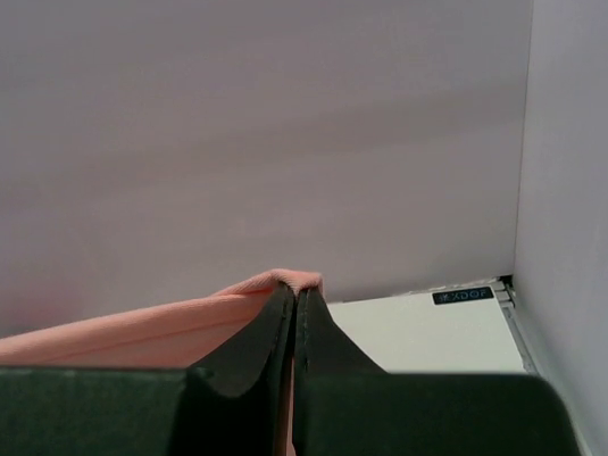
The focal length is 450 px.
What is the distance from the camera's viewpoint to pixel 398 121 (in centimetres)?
70.2

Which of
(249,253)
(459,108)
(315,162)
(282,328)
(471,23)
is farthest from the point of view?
(249,253)

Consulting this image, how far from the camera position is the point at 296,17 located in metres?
0.627

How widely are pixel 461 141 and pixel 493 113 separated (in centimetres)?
6.3

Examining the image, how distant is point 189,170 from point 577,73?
1.904 feet

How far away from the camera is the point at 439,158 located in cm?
73.5

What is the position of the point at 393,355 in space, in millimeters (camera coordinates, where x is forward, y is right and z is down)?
(759, 156, 220)

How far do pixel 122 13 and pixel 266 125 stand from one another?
0.252 metres

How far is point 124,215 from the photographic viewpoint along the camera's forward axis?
823 mm

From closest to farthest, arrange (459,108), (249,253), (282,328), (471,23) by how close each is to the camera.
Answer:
(282,328), (471,23), (459,108), (249,253)

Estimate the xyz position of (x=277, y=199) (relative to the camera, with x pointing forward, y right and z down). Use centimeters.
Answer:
(79.1, -4.5, -5.0)

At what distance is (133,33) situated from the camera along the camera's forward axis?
2.126ft

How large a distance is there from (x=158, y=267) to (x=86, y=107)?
32.5 cm

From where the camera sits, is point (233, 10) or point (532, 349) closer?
point (233, 10)

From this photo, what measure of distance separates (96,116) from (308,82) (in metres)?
0.343

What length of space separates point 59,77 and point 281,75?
0.337 metres

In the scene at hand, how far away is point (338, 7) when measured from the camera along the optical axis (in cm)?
61.7

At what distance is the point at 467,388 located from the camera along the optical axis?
3.3 centimetres

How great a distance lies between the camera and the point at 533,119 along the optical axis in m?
0.659

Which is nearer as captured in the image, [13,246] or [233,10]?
[233,10]

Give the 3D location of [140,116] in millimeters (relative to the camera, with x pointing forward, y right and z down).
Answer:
(717, -259, -176)

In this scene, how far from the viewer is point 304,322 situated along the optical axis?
0.105 metres

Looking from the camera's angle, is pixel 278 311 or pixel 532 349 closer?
pixel 278 311
